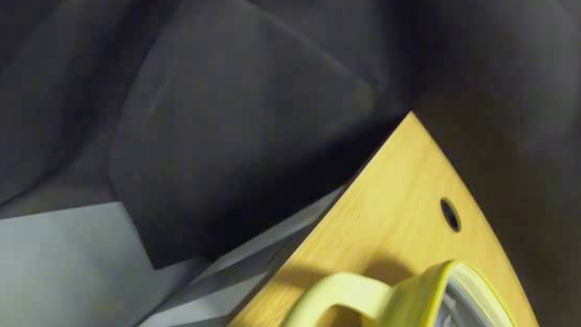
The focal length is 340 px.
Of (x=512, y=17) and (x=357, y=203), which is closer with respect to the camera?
(x=357, y=203)

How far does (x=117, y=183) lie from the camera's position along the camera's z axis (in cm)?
81.2

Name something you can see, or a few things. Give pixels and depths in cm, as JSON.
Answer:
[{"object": "pale grey floor", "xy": [1, 295], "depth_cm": 57.7}]

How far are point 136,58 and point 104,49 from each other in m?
0.09

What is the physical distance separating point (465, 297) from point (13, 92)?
65.8 cm

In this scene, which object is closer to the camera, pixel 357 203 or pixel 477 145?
pixel 357 203

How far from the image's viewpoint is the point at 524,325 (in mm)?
497

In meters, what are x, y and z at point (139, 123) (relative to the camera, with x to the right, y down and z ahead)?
(-0.326, -0.108, 0.682)

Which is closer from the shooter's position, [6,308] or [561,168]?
[561,168]

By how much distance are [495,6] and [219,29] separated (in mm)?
459

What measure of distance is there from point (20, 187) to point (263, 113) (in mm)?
581

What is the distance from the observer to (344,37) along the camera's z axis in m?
0.55

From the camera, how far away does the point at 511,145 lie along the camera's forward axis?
498mm

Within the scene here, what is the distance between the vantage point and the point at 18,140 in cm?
48.4

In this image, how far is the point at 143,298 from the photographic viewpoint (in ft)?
2.69

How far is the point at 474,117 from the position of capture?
52.2 cm

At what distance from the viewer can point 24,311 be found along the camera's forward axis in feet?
1.95

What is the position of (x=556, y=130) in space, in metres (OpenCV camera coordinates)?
(0.438, -0.082, 0.429)
